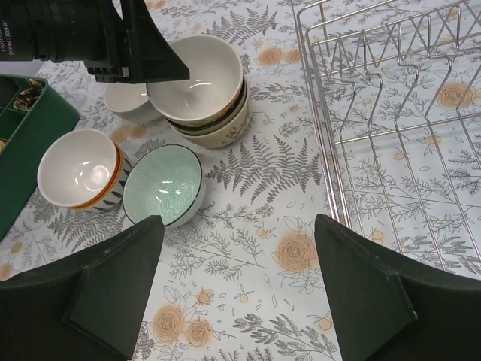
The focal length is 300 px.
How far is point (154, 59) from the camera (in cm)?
31.3
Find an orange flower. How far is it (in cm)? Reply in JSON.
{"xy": [169, 317], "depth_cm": 34.7}
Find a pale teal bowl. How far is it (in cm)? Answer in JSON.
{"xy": [164, 184], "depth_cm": 40.2}
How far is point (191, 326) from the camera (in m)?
0.334
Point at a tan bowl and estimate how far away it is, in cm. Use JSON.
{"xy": [224, 135], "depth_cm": 37.0}
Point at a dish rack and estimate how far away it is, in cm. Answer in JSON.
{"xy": [393, 90], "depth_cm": 37.3}
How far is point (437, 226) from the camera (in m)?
0.295
